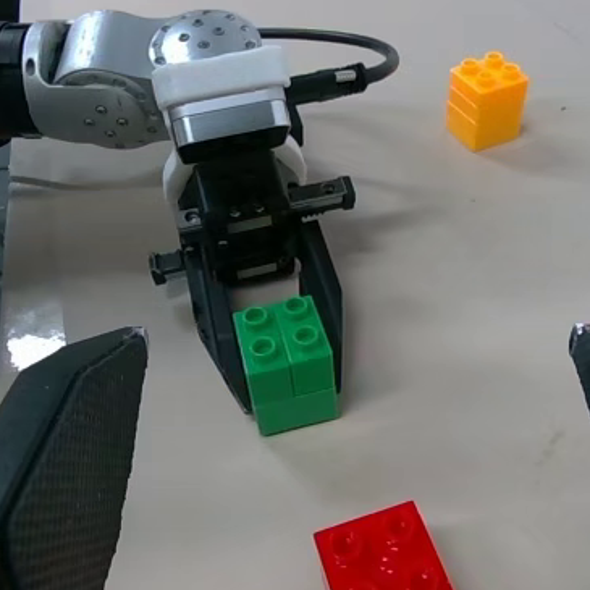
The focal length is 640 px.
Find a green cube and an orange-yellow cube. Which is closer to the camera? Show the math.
Green cube: at (319, 406), depth ≈ 23.8 cm
Orange-yellow cube: at (488, 88), depth ≈ 33.5 cm
Depths: 23.8 < 33.5
Answer: green cube
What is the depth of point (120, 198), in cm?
36.7
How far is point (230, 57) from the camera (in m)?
0.231
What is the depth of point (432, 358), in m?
0.265
